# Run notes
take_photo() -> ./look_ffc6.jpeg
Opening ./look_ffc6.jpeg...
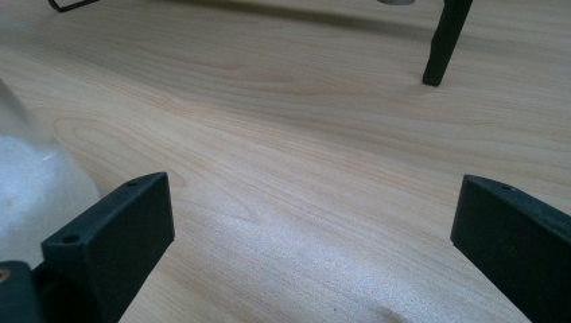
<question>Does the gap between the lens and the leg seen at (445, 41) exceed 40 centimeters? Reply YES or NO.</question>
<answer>NO</answer>
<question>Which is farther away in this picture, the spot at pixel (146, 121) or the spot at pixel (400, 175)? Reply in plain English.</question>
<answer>Checking the spot at pixel (146, 121) against the spot at pixel (400, 175), the farther from the camera turns out to be the spot at pixel (146, 121).</answer>
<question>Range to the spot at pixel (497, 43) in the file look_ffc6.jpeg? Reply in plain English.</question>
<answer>The distance between the lens and the spot at pixel (497, 43) in the file look_ffc6.jpeg is 30.8 centimeters.</answer>
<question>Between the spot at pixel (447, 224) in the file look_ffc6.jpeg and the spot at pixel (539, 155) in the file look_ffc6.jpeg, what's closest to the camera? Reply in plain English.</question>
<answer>From the camera's viewpoint, the closer of the spot at pixel (447, 224) in the file look_ffc6.jpeg and the spot at pixel (539, 155) in the file look_ffc6.jpeg is the spot at pixel (447, 224) in the file look_ffc6.jpeg.</answer>
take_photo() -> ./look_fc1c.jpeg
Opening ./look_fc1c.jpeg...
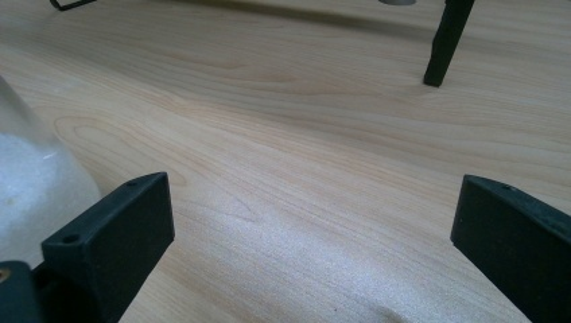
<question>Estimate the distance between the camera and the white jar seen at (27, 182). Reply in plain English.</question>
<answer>From where the picture was taken, the white jar seen at (27, 182) is about 11.4 centimeters away.</answer>
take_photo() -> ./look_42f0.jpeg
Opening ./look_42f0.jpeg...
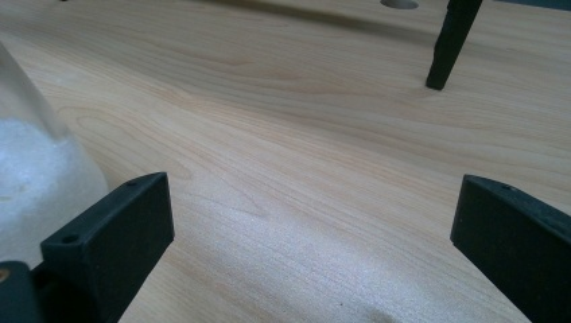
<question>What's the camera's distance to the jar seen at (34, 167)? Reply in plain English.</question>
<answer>Relative to the camera, the jar seen at (34, 167) sits at a depth of 11.4 centimeters.</answer>
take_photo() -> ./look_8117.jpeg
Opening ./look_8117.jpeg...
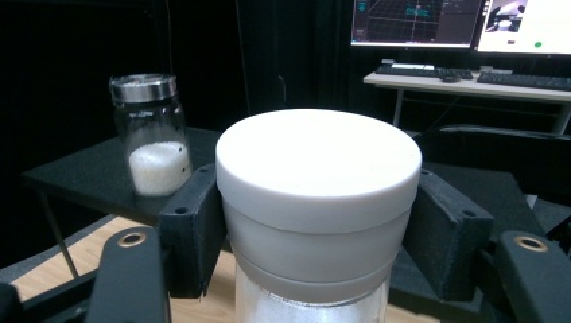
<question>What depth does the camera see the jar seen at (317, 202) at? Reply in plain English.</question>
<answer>Looking through the camera, the jar seen at (317, 202) is about 5.6 centimeters away.</answer>
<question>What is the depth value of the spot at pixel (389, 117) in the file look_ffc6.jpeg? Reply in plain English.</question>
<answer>As far as I can tell, the spot at pixel (389, 117) in the file look_ffc6.jpeg is 21.8 centimeters from the camera.</answer>
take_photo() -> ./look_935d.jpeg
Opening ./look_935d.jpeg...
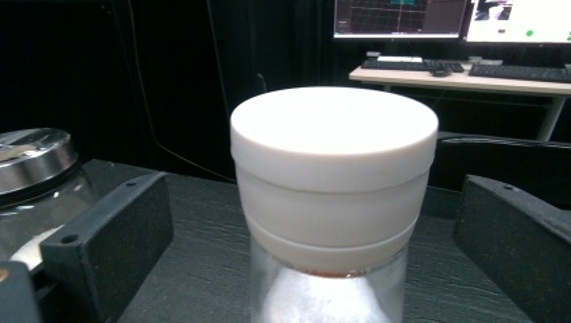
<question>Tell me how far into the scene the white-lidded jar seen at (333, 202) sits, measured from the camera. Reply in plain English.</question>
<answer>Measured from the camera, the white-lidded jar seen at (333, 202) is 6.8 centimeters away.</answer>
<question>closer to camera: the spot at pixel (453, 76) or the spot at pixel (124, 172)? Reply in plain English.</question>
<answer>Comparing how far the spot at pixel (453, 76) and the spot at pixel (124, 172) are from the camera, the nearer is the spot at pixel (124, 172).</answer>
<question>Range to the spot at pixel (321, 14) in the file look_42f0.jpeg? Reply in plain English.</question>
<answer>Measured from the camera, the spot at pixel (321, 14) in the file look_42f0.jpeg is 38.9 centimeters away.</answer>
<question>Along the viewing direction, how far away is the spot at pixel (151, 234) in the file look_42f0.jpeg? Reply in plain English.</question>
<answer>In camera coordinates, the spot at pixel (151, 234) in the file look_42f0.jpeg has a depth of 8.0 centimeters.</answer>
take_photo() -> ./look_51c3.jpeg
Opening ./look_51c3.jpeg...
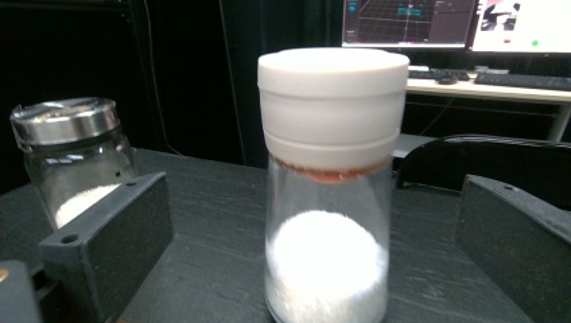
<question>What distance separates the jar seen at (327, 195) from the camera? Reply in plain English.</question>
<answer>The jar seen at (327, 195) sits 11.5 centimeters from the camera.</answer>
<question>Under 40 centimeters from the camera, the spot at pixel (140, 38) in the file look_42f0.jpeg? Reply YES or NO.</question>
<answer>YES</answer>
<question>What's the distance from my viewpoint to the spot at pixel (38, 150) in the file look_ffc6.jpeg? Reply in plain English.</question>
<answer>The camera sees the spot at pixel (38, 150) in the file look_ffc6.jpeg at a depth of 12.1 centimeters.</answer>
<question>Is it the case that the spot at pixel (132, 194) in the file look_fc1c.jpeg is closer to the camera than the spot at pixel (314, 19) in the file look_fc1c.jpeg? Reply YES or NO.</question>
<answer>YES</answer>
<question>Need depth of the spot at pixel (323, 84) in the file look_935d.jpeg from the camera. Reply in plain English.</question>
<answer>Seen from the camera, the spot at pixel (323, 84) in the file look_935d.jpeg lies at a depth of 220.7 centimeters.</answer>
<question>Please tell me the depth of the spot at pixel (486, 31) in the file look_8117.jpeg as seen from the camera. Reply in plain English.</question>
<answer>The distance from the camera to the spot at pixel (486, 31) in the file look_8117.jpeg comes out to 160.4 centimeters.</answer>
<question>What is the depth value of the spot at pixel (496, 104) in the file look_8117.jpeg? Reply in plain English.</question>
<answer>From the lens, the spot at pixel (496, 104) in the file look_8117.jpeg is about 172.9 centimeters away.</answer>
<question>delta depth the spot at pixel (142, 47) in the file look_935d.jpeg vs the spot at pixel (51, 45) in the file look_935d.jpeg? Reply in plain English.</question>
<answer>Depth-wise, the spot at pixel (142, 47) in the file look_935d.jpeg exceeds the spot at pixel (51, 45) in the file look_935d.jpeg by 28.1 centimeters.</answer>
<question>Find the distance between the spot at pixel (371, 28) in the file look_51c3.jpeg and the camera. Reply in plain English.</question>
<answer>From where the picture was taken, the spot at pixel (371, 28) in the file look_51c3.jpeg is about 177.6 centimeters away.</answer>
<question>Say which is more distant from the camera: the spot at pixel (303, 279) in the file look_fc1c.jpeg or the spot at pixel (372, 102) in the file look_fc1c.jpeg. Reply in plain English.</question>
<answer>Between the spot at pixel (303, 279) in the file look_fc1c.jpeg and the spot at pixel (372, 102) in the file look_fc1c.jpeg, the one lying at greater depth is the spot at pixel (372, 102) in the file look_fc1c.jpeg.</answer>
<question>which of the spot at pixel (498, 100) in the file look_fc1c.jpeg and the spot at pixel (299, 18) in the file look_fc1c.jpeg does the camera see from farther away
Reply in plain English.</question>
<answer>Of the spot at pixel (498, 100) in the file look_fc1c.jpeg and the spot at pixel (299, 18) in the file look_fc1c.jpeg, the more distant from the viewpoint is the spot at pixel (299, 18) in the file look_fc1c.jpeg.</answer>
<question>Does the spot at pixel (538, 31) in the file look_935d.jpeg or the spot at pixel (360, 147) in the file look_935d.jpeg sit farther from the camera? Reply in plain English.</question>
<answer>Between the spot at pixel (538, 31) in the file look_935d.jpeg and the spot at pixel (360, 147) in the file look_935d.jpeg, the greater distance from the camera belongs to the spot at pixel (538, 31) in the file look_935d.jpeg.</answer>
